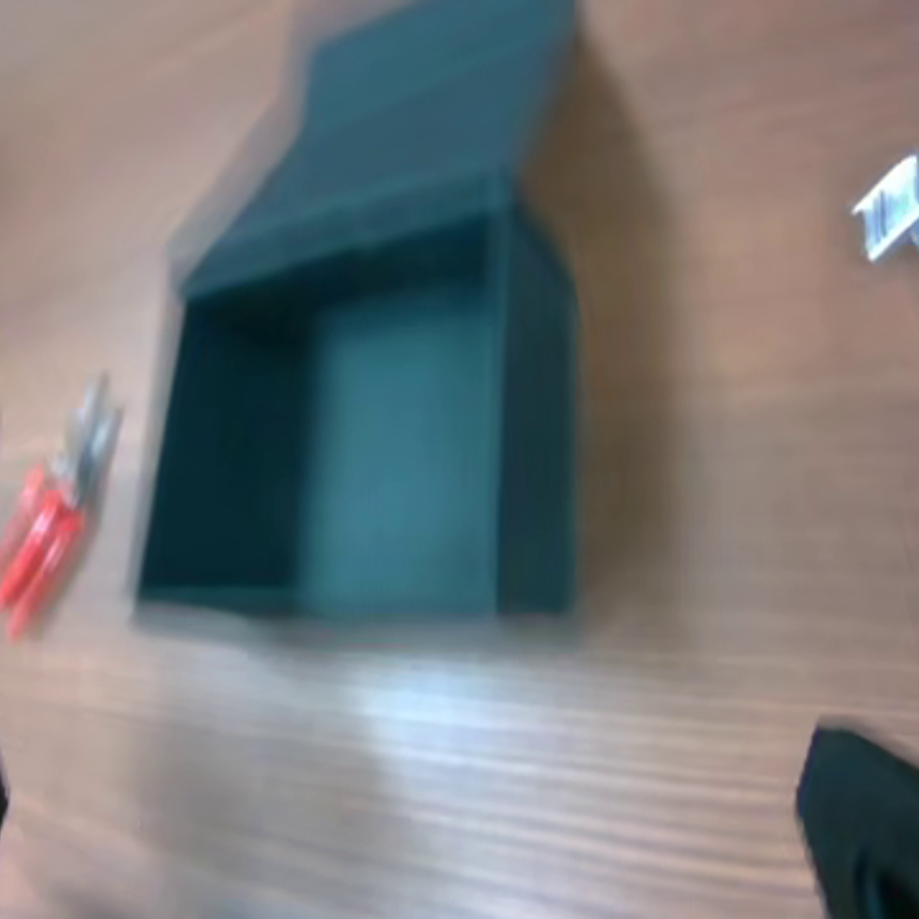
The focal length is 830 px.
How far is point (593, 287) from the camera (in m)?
0.407
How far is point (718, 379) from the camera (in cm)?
36.2
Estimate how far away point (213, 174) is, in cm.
59.6
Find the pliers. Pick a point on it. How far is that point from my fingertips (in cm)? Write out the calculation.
Where the fingertips would meet: pixel (401, 761), depth: about 9.5 cm
Pliers: pixel (39, 545), depth: about 57.3 cm
Forward = object depth - fingertip depth = 57.3 - 9.5 = 47.8 cm
Right of the fingertips: about -25.2 cm
Down from the fingertips: about 2.6 cm
Straight-line distance = sqrt(forward^2 + right^2 + down^2) = sqrt(47.8^2 + (-25.2)^2 + 2.6^2) = 54.1 cm
